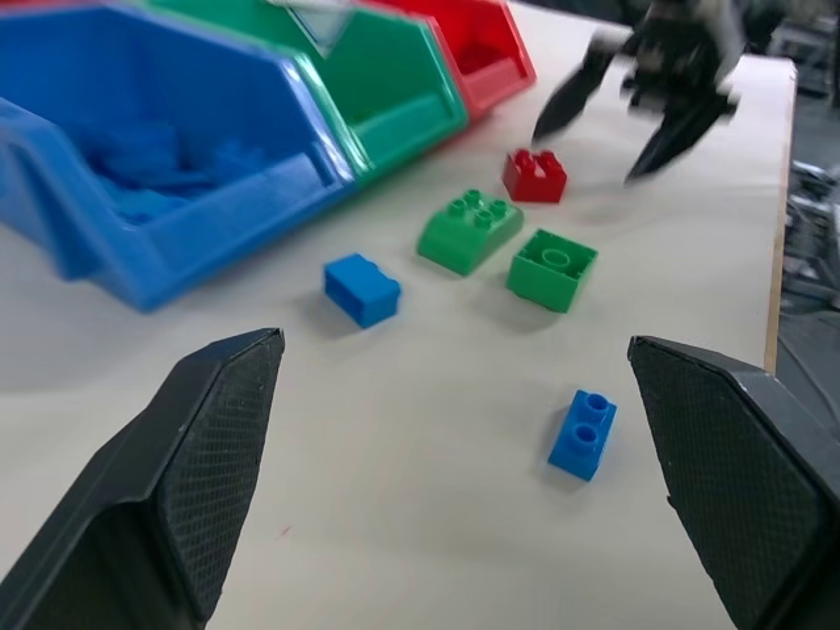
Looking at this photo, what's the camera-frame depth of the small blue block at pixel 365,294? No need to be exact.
22 cm
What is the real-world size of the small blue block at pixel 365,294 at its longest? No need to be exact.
4 cm
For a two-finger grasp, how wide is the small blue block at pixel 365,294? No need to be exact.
2 cm
